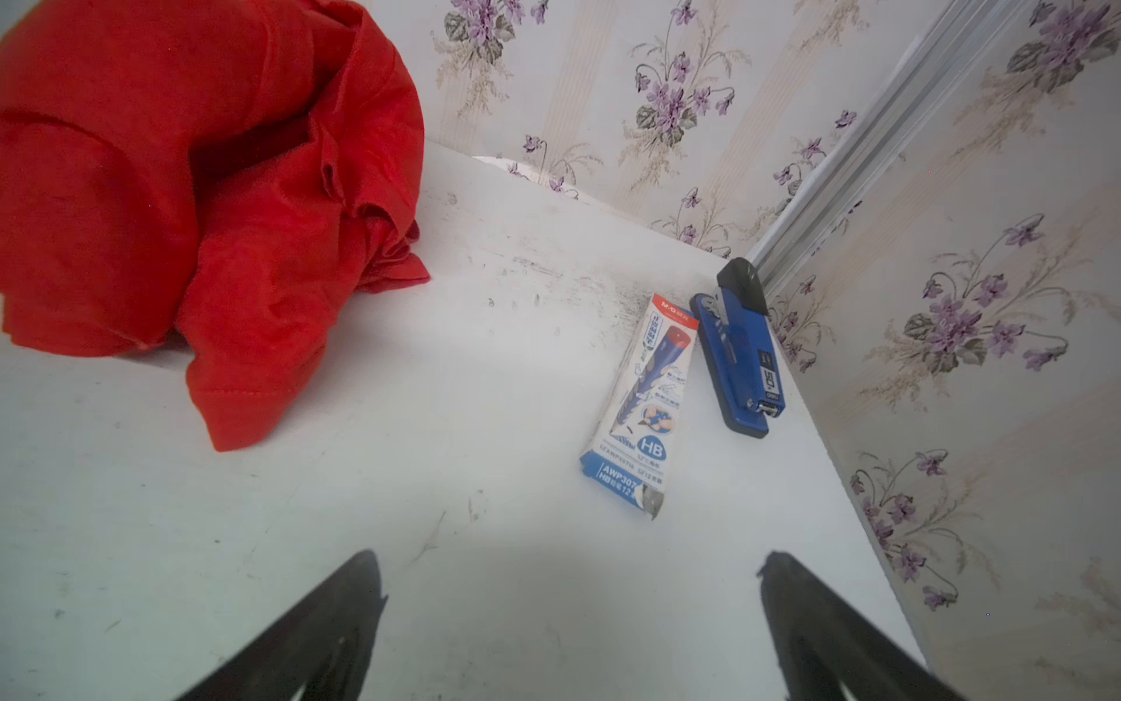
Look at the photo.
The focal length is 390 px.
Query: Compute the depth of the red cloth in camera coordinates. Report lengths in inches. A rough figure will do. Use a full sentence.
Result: From the viewpoint of this photo, the red cloth is 6in away.
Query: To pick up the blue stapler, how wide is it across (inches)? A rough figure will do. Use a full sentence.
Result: The width across the blue stapler works out to 2in.
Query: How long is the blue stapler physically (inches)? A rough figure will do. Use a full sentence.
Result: Taking its longest dimension, the blue stapler measures about 6in.
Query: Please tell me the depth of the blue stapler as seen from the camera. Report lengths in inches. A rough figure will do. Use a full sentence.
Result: From where the picture was taken, the blue stapler is about 13in away.
